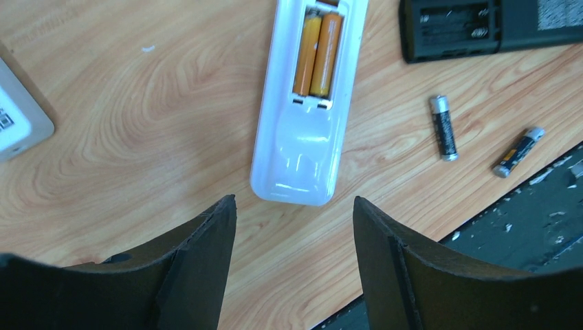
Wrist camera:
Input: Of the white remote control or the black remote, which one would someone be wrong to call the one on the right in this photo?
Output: the white remote control
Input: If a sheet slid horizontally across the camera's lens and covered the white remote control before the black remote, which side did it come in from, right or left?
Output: left
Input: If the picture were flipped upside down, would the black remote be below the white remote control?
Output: yes
